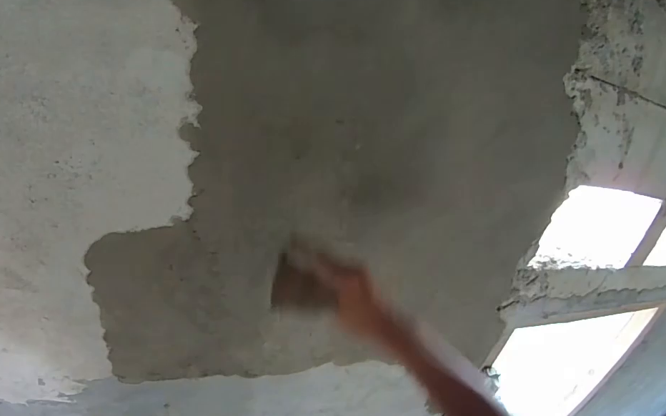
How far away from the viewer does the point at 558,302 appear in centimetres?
92.6

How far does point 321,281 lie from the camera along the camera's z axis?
0.49 m

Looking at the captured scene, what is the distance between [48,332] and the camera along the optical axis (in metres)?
0.62

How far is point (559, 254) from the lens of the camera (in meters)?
0.88

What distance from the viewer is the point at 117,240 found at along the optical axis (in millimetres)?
545

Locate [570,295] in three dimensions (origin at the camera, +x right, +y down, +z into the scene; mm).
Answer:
(575, 168, 919)

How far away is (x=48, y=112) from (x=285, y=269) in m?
0.33

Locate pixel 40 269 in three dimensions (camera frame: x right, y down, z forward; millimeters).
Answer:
(-423, 79, 536)

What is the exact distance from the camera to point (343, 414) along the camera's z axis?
3.308 ft

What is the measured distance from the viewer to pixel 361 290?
1.549 ft

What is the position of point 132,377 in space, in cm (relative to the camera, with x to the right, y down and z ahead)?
(-38.5, 32.9, 74.9)

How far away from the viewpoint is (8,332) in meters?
0.58

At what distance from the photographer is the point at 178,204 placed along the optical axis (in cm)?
54.0
